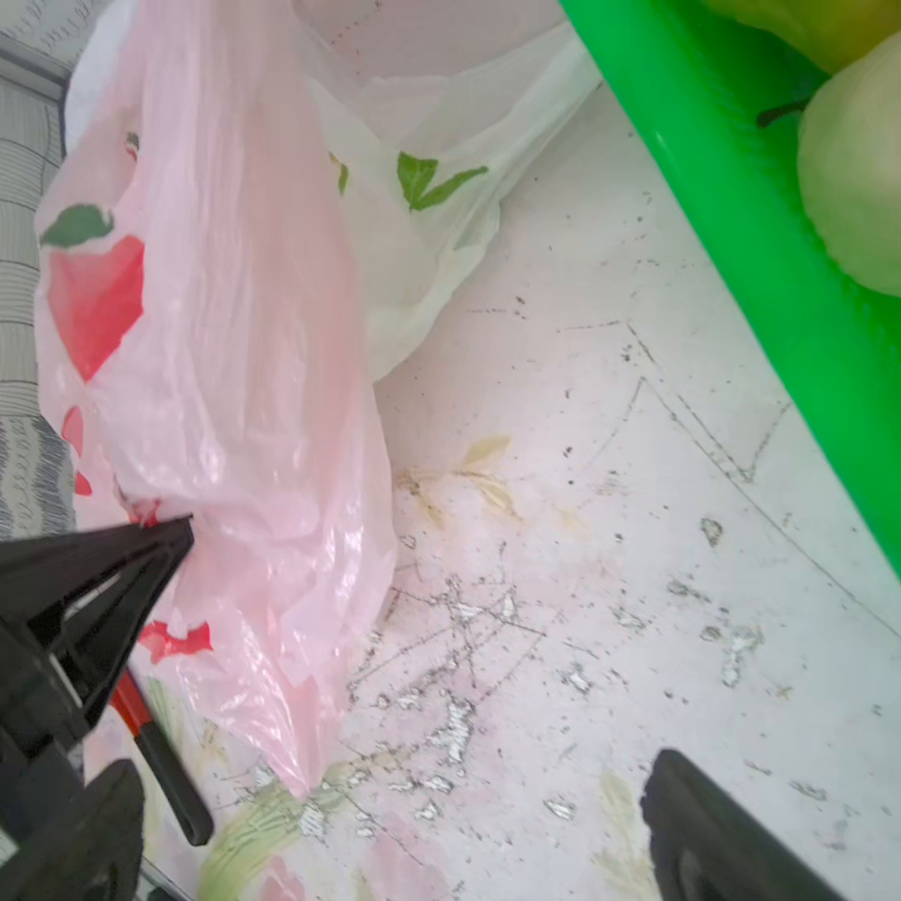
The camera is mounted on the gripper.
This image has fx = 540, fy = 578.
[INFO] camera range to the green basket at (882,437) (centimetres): 12
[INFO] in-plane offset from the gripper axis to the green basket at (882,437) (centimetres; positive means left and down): -11, -4
